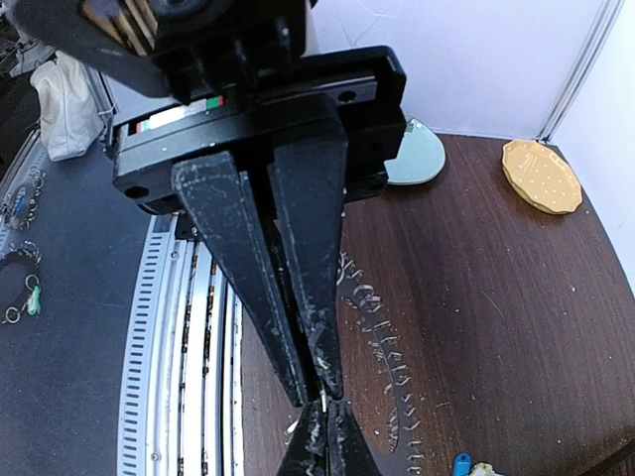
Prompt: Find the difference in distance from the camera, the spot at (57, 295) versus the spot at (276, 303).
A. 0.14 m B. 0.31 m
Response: B. 0.31 m

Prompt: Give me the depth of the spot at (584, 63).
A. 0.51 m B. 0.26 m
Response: A. 0.51 m

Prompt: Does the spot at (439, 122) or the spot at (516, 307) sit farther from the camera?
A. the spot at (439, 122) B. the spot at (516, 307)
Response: A. the spot at (439, 122)

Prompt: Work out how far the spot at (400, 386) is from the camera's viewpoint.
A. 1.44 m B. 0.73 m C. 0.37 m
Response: C. 0.37 m

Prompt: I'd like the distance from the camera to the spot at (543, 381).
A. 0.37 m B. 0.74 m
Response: A. 0.37 m

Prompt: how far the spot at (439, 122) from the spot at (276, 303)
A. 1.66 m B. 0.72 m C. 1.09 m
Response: B. 0.72 m

